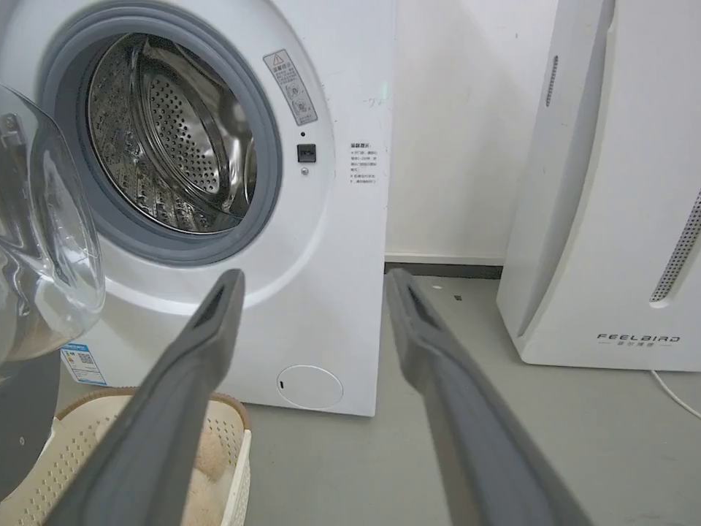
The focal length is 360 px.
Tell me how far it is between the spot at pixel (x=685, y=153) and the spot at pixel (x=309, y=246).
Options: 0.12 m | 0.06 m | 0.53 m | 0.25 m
0.53 m
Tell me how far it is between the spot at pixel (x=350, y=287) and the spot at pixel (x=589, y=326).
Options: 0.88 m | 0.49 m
0.49 m
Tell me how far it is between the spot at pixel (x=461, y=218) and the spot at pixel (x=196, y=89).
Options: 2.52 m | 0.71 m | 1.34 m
0.71 m
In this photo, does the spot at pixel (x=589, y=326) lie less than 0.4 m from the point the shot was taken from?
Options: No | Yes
No
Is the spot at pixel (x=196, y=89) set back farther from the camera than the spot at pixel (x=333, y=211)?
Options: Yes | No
Yes
